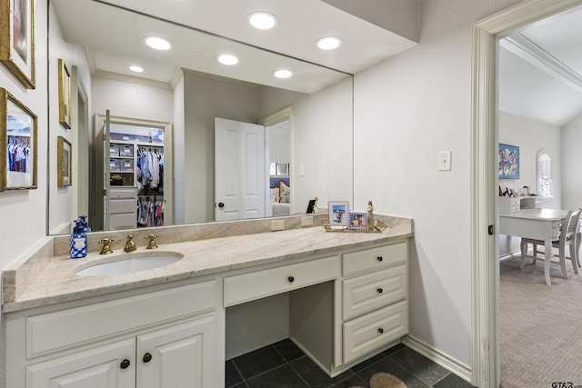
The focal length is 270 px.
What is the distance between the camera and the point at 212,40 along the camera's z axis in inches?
64.2

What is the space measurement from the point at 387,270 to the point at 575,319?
1.93 meters

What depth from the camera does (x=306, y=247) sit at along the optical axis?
1476 mm

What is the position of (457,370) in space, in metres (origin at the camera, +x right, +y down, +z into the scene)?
(0.98, 1.03, 1.58)

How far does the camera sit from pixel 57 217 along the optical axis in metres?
1.30

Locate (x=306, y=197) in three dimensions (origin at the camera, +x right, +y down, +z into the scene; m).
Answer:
(0.13, 0.03, 2.26)

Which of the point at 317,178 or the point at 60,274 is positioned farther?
the point at 317,178

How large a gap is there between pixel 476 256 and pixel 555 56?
345cm

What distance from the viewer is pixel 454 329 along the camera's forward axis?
5.29 ft

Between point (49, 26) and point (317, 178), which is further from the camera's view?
point (317, 178)

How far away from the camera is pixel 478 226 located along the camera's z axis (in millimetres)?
1476

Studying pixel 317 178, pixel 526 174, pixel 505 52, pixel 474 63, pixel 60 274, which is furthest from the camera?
pixel 526 174

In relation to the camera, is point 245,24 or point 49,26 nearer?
point 49,26

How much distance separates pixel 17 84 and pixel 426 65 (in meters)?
2.01

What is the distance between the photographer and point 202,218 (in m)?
1.72

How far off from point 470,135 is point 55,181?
2.12 m

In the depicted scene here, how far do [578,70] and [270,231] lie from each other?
4.90m

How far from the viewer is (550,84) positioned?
4090 mm

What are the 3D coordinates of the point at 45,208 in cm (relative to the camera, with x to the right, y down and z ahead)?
(-110, 7, 121)

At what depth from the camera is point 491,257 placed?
147 centimetres

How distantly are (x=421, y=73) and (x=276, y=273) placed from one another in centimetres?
155

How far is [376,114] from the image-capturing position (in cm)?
209

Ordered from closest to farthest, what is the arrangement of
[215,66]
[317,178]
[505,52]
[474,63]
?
[474,63] → [215,66] → [317,178] → [505,52]
